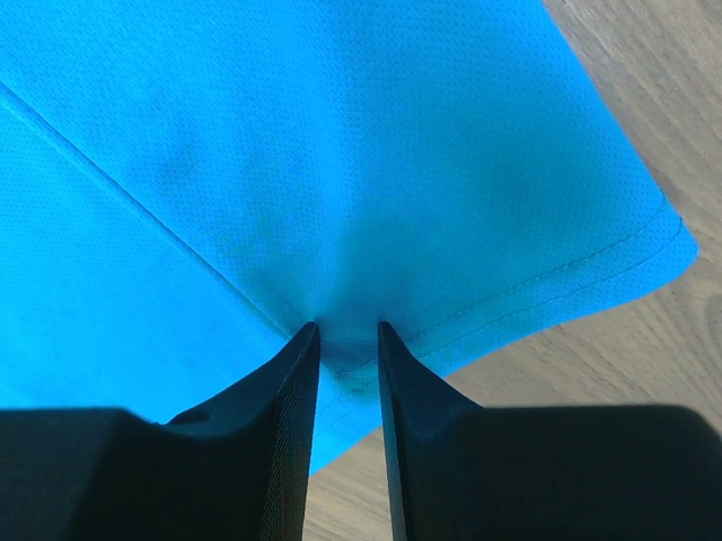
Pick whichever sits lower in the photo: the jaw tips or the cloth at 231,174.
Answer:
the jaw tips
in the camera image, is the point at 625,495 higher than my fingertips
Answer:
no
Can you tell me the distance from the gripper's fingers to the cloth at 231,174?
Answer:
6.2 cm
